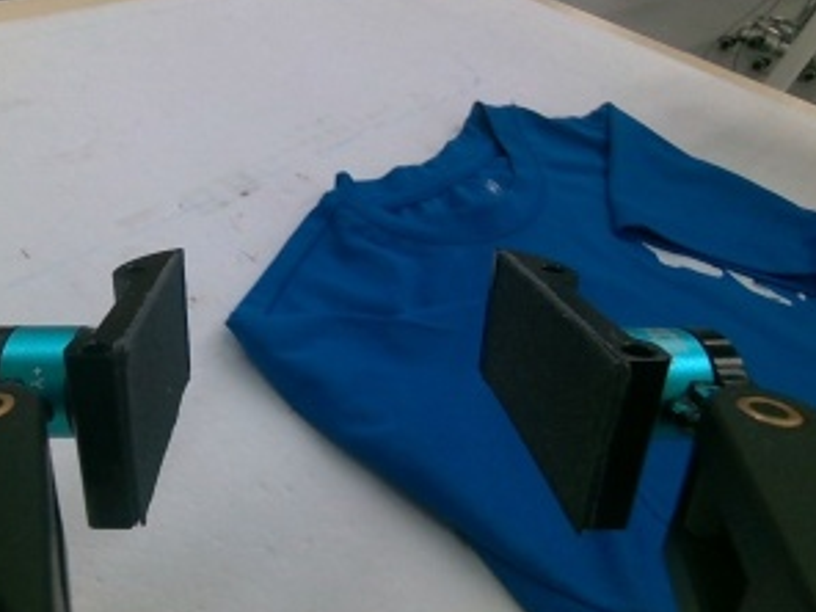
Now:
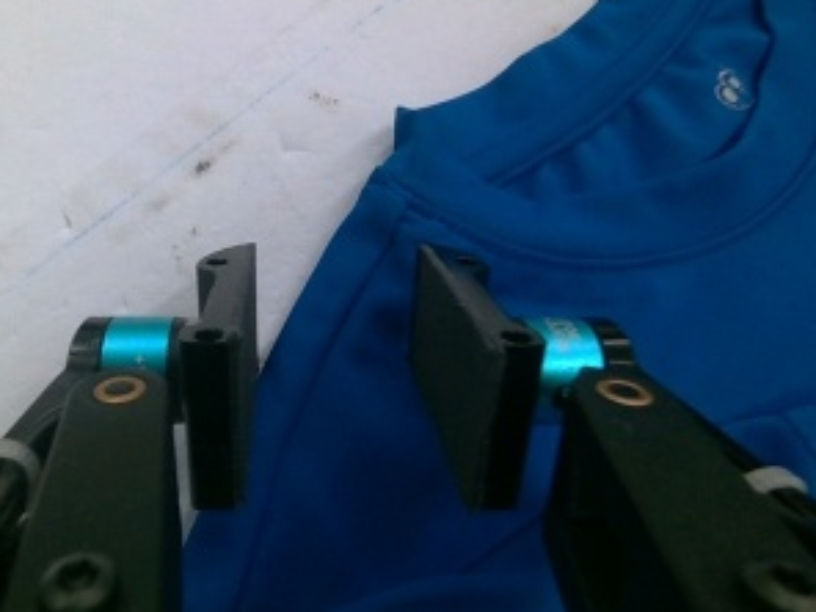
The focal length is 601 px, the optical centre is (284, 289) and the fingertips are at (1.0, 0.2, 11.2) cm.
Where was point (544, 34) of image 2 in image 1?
[409, 164]
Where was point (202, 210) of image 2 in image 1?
[244, 209]
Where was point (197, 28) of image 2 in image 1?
[242, 145]
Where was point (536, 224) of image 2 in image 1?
[399, 222]
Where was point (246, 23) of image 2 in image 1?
[266, 146]
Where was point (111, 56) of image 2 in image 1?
[201, 150]
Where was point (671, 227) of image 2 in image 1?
[462, 231]
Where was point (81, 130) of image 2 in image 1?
[186, 174]
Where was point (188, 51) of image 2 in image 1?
[238, 152]
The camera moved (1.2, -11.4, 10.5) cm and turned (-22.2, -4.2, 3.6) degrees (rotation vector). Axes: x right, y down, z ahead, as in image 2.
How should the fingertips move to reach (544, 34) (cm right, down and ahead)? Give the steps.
Match in image 1: (409, 164)
Lens distortion: small
Corrected for the turn = (409, 164) rotated by (22.2, 4.2, -3.6) degrees = (466, -133)
Disparity in y = -133 − 34 = -167 px
Pixels from centre = -133 − 289 = -422 px
Depth = (focal length × move down − pixels from centre × move ahead) ÷ disparity = (601 × (-11.4) − (-422) × 10.5) ÷ (-167) = (-6851.4 − (-4431)) ÷ (-167) = -2420.4 ÷ (-167) = 14.5 cm
Right of the camera = (x − centre x) × depth ÷ focal length = (544 − 284) × 14.5 ÷ 601 = 6.3 cm
Down from the camera = (y − centre y) × depth ÷ focal length = (34 − 289) × 14.5 ÷ 601 = -6.2 cm
From the fingertips = (right, down, depth) − fingertips = (6.3, -6.2, 14.5) − (1.0, 0.2, 11.2) = (5.3, -6.4, 3.3) cm
Between the fingers? no
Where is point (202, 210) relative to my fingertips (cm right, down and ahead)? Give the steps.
Match in image 1: (244, 209)
Lens distortion: small
Corrected for the turn = (244, 209) rotated by (22.2, 4.2, -3.6) degrees = (272, -52)
Disparity in y = -52 − 210 = -262 px
Pixels from centre = -52 − 289 = -341 px
Depth = (focal length × move down − pixels from centre × move ahead) ÷ disparity = (601 × (-11.4) − (-341) × 10.5) ÷ (-262) = (-6851.4 − (-3580.5)) ÷ (-262) = -3270.9 ÷ (-262) = 12.5 cm
Right of the camera = (x − centre x) × depth ÷ focal length = (202 − 284) × 12.5 ÷ 601 = -1.7 cm
Down from the camera = (y − centre y) × depth ÷ focal length = (210 − 289) × 12.5 ÷ 601 = -1.6 cm
From the fingertips = (right, down, depth) − fingertips = (-1.7, -1.6, 12.5) − (1.0, 0.2, 11.2) = (-2.7, -1.8, 1.3) cm
Between the fingers? no
